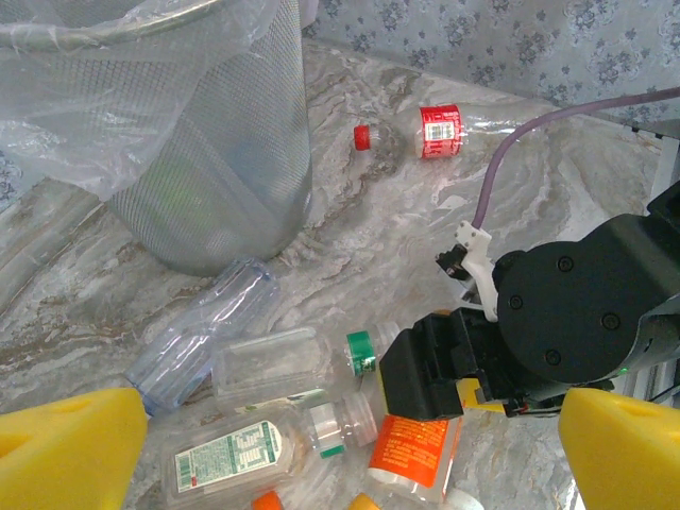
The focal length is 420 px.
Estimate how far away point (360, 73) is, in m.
0.654
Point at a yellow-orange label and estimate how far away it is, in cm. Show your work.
Location: (409, 445)
Edges: (378, 438), (441, 455)
Apparent size = √((441 - 378)² + (455 - 438)²) = 65 px
Actual size ≈ 4.6 cm
Distance from the camera = focal length · actual size / apparent size = 420 · 4.6 / 65 = 29.7 cm
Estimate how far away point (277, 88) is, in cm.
32.0
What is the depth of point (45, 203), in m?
0.533
